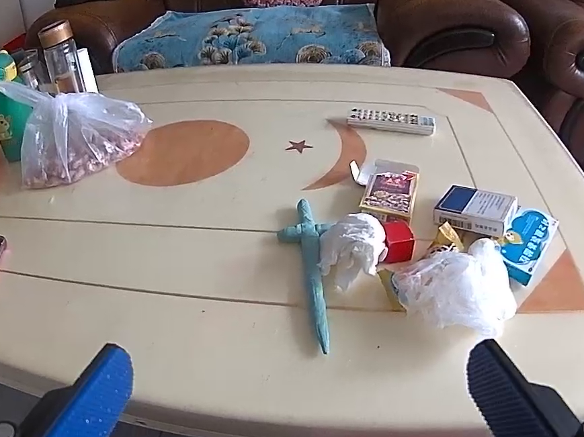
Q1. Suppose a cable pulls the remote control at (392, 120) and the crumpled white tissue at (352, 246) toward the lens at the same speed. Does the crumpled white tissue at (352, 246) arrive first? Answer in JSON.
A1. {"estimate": "yes"}

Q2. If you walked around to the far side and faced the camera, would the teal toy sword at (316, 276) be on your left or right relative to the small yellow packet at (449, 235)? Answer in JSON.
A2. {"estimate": "right"}

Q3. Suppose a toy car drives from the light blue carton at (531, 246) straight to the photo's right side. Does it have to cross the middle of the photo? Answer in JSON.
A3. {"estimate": "no"}

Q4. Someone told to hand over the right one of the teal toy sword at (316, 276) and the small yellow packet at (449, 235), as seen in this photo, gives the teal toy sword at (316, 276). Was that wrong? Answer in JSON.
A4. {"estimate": "yes"}

